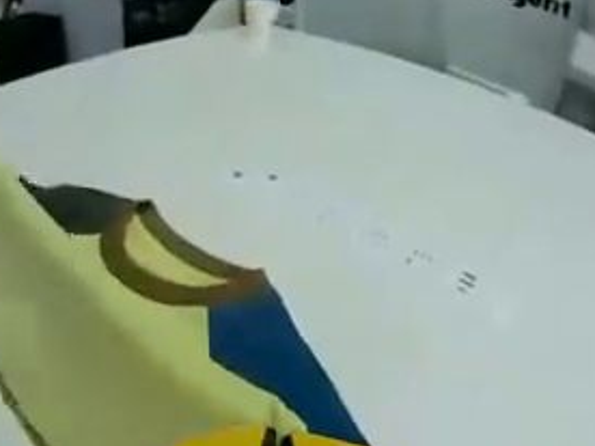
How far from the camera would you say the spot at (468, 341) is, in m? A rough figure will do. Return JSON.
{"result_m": 0.29}
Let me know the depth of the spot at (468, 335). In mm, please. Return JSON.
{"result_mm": 292}
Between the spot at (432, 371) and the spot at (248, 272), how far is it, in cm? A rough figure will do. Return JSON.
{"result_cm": 14}
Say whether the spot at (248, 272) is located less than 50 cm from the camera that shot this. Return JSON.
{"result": true}
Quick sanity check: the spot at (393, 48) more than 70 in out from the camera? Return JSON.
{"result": false}
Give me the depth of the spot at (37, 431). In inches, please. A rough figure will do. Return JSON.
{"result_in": 7}
